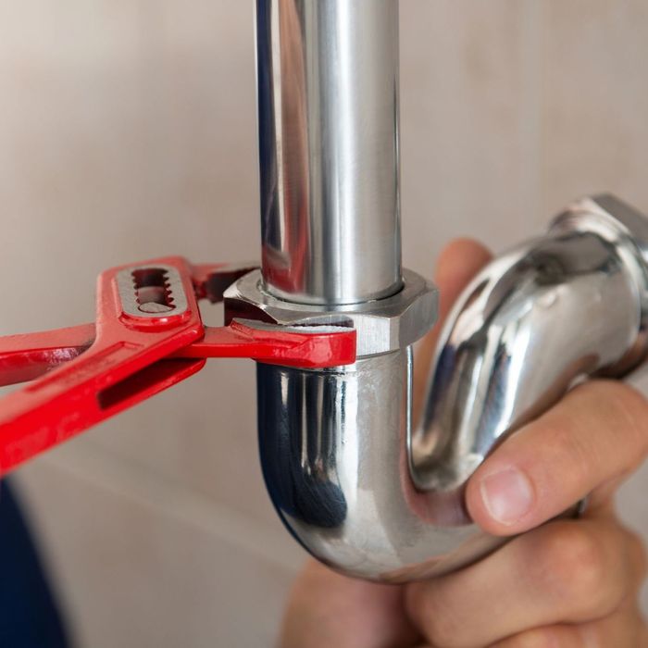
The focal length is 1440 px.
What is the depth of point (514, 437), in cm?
39.0
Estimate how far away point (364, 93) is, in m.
0.32
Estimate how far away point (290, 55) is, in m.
0.31
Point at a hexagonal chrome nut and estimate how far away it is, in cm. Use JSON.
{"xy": [363, 317], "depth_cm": 32.1}
